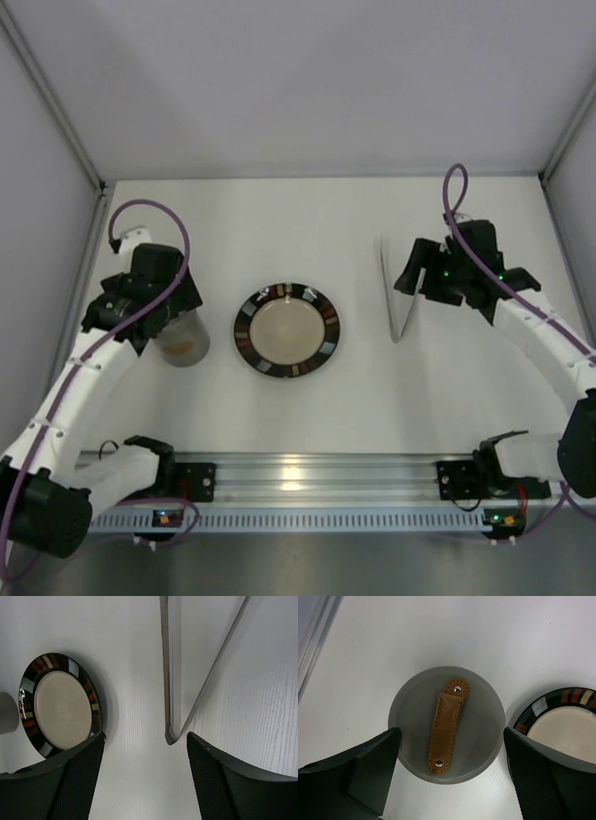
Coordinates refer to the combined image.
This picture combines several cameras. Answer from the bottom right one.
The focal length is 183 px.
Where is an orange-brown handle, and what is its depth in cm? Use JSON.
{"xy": [446, 731], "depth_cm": 15.5}
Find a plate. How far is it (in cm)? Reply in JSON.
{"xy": [577, 694], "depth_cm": 30.0}
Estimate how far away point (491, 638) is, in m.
0.315
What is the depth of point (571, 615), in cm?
31.5
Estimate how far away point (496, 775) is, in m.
0.327
